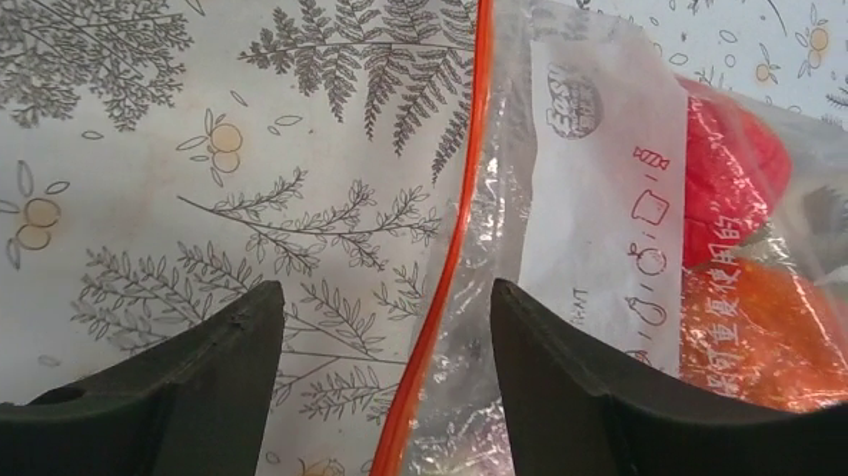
the bag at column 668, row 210 depth along approach from fingertips - 3.7 cm
the orange pumpkin at column 767, row 346 distance to camera - 16.9 cm
